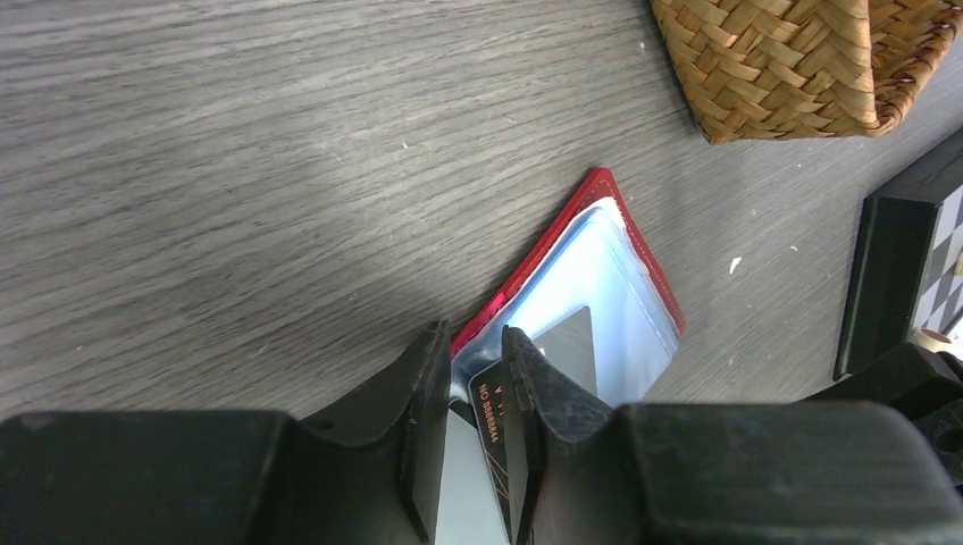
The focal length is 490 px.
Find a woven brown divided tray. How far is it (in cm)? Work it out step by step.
Location: (801, 68)
Edges: (677, 72), (932, 72)
Size in pixels = 932 - 677 = 255 px
Real size ≈ 8.1 cm
Distance from the camera = focal length · real size / size in pixels = 490 · 8.1 / 255 = 15.6 cm
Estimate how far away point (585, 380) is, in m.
0.191
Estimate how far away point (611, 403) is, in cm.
20.2
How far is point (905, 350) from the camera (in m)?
0.162
